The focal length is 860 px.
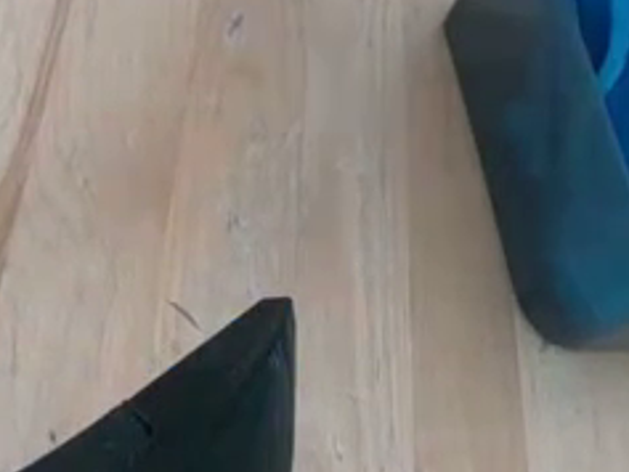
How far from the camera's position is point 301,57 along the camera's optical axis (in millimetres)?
353

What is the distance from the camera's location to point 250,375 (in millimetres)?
83

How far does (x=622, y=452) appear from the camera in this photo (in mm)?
327

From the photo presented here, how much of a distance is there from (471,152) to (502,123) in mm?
24

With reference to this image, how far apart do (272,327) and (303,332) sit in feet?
0.658

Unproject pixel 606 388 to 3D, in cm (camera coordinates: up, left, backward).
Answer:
(-6.1, -11.8, -33.8)

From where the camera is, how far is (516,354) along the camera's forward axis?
32.8cm

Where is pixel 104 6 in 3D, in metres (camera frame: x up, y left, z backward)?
(0.086, 0.077, -0.324)

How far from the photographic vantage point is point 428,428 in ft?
0.976

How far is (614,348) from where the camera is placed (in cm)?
34.0

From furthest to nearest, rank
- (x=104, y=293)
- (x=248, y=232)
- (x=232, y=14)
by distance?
(x=232, y=14) > (x=248, y=232) > (x=104, y=293)

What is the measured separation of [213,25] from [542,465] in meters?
0.210

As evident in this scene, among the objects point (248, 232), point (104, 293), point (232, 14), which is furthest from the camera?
point (232, 14)

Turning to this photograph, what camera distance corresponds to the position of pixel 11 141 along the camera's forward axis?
0.936ft

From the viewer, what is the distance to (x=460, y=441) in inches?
11.84

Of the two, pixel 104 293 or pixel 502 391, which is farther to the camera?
pixel 502 391

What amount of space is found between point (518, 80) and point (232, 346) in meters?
0.271

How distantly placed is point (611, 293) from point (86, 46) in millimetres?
209

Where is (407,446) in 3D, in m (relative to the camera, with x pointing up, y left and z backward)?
(-0.071, -0.032, -0.291)

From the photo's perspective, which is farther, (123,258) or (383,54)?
(383,54)

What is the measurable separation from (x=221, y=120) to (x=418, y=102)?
3.66 inches

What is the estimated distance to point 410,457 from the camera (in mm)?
290

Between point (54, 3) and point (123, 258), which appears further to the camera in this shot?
point (54, 3)
